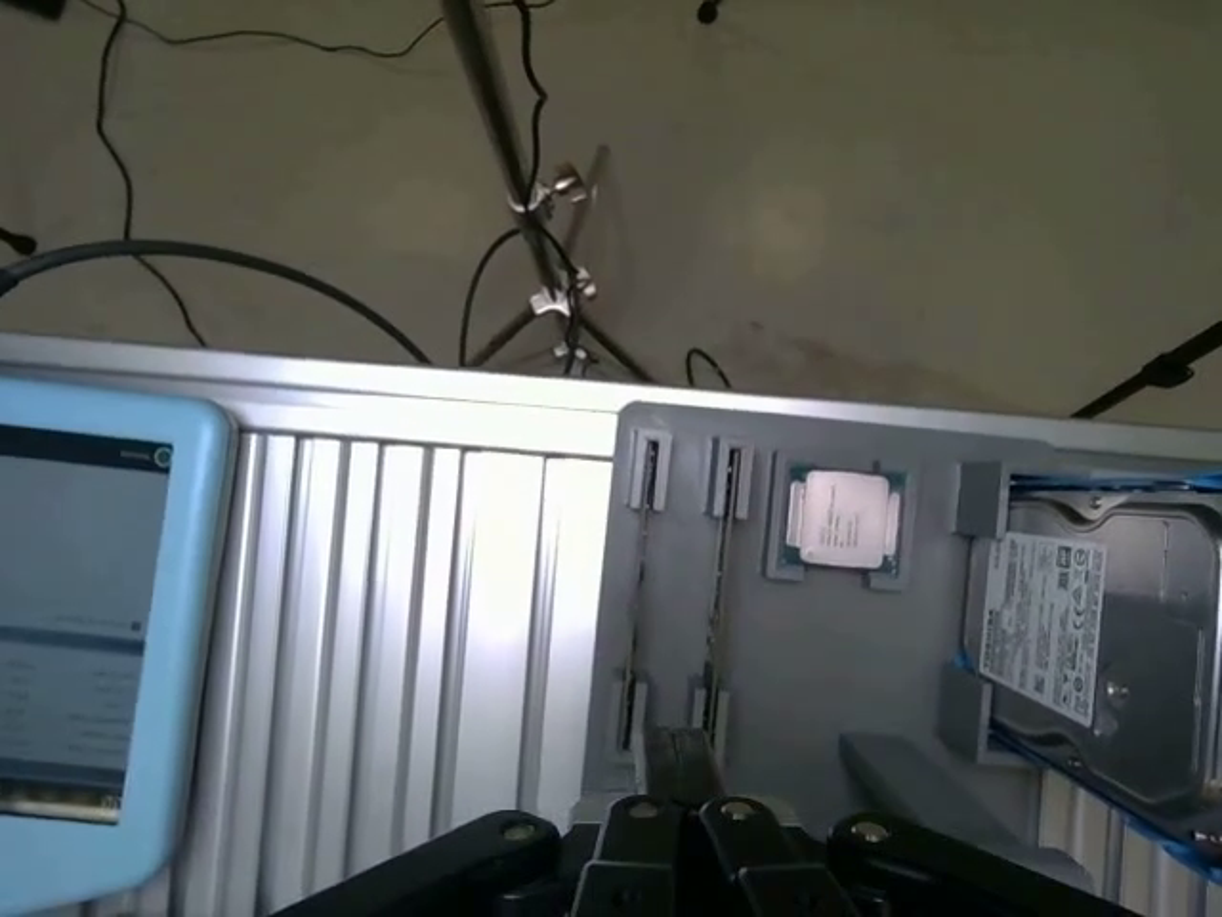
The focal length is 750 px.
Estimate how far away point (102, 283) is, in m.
1.198
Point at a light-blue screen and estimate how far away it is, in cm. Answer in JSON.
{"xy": [84, 633], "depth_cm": 32.1}
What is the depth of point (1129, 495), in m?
0.247
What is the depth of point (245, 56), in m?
1.221
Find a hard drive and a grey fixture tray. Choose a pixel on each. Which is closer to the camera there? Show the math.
Hard drive: pixel (1081, 640), depth ≈ 25.8 cm
Grey fixture tray: pixel (898, 669), depth ≈ 34.5 cm
Depths: 25.8 < 34.5
Closer: hard drive
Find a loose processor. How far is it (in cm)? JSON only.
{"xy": [839, 518], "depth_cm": 33.5}
